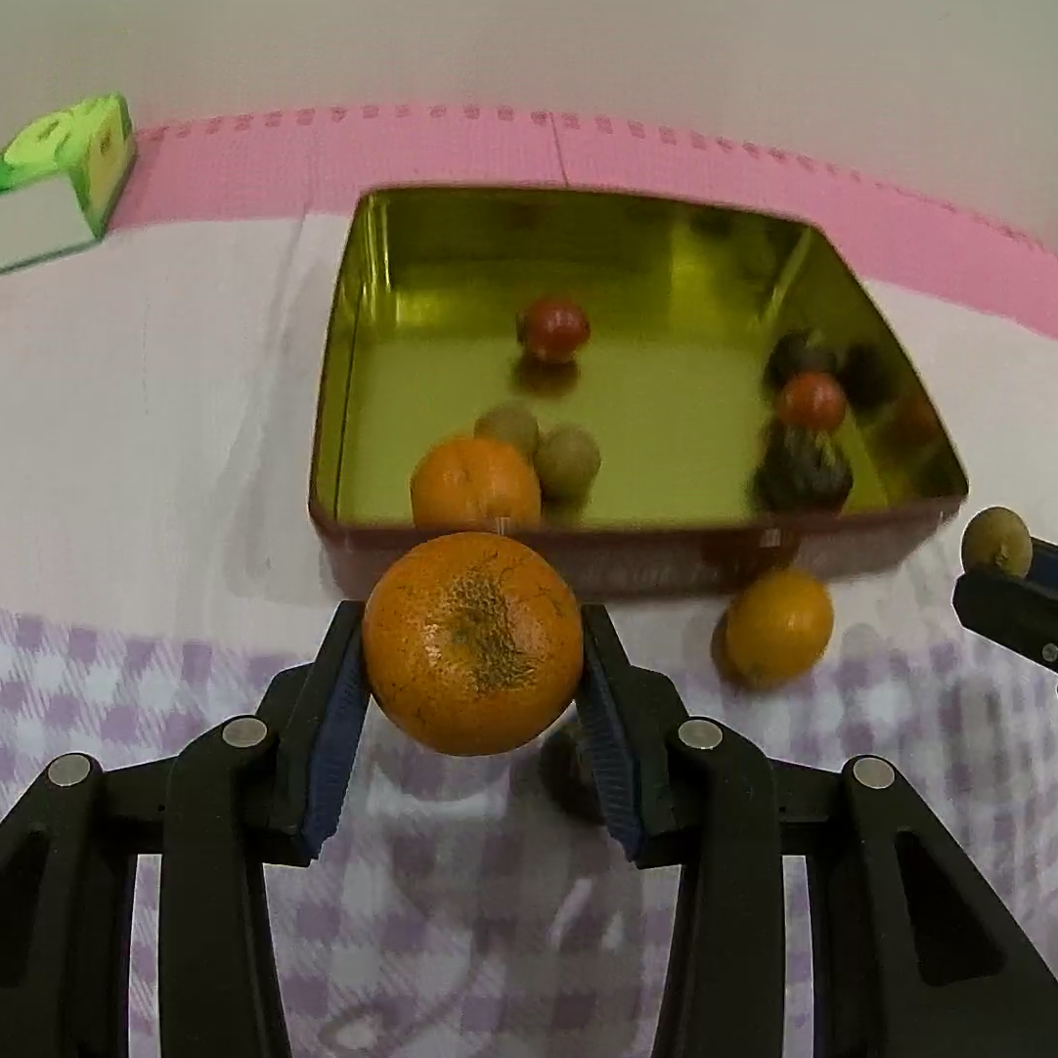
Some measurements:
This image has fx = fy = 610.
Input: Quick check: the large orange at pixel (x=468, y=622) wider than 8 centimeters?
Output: no
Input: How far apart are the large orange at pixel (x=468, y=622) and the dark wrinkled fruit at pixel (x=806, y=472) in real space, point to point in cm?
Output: 16.6
